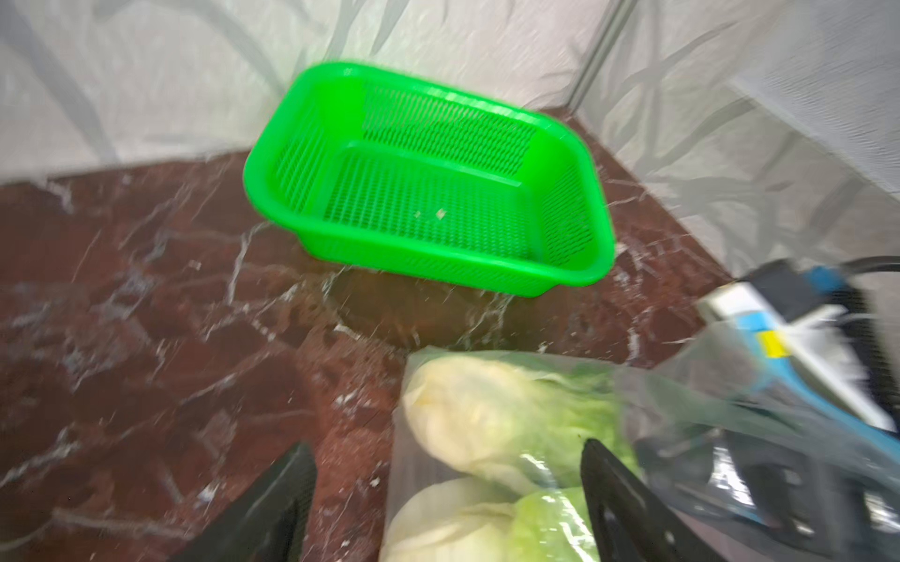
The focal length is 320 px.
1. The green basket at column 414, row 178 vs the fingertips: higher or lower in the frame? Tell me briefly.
The green basket at column 414, row 178 is higher in the frame.
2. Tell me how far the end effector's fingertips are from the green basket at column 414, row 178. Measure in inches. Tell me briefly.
roughly 16.2 in
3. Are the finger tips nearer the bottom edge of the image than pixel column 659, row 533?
no
